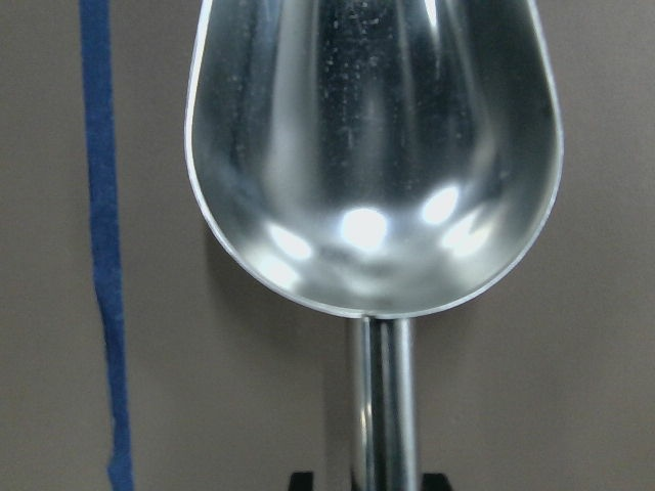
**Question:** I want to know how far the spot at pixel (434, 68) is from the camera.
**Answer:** I'd estimate 15.6 cm.

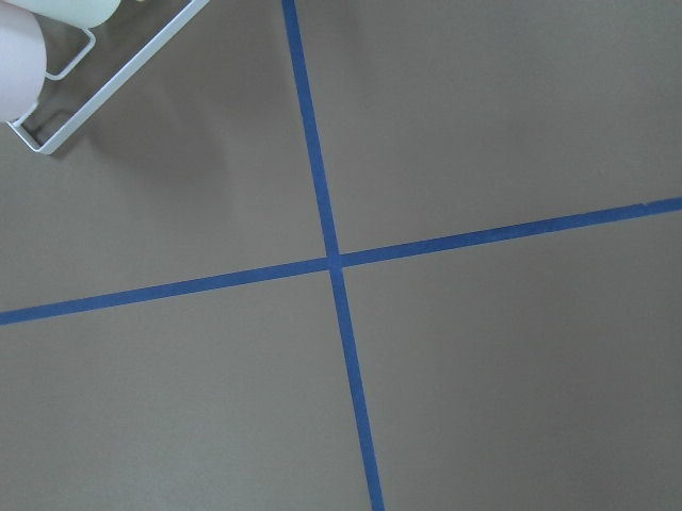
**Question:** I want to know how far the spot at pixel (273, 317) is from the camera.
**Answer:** I'd estimate 38.2 cm.

